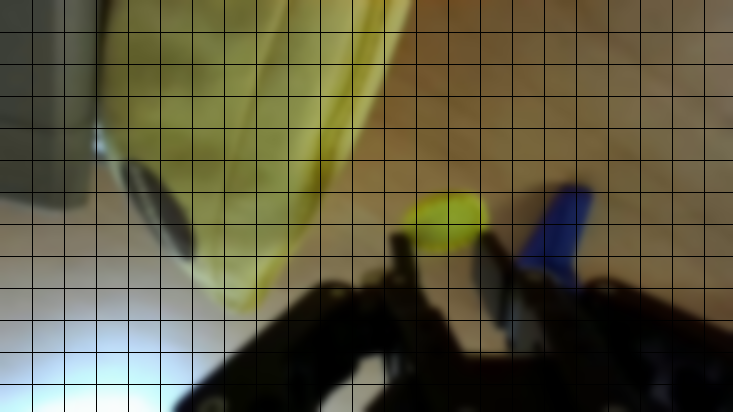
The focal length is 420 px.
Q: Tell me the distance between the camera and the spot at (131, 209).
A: Estimated at 21.3cm.
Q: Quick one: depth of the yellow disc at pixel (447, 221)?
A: Around 15.9cm.
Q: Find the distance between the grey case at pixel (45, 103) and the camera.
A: That's 12.4cm.
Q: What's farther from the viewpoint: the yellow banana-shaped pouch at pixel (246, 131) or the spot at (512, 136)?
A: Farther: the spot at (512, 136)
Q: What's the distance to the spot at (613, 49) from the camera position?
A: 17.5cm.
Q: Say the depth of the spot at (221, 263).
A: 17.8cm, roughly.
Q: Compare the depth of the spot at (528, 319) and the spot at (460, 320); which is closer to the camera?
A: The spot at (528, 319).
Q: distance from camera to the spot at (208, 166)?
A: The camera is 14.6cm from the spot at (208, 166).
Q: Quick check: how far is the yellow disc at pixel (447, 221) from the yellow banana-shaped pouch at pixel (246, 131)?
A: It comes to 7.9cm.
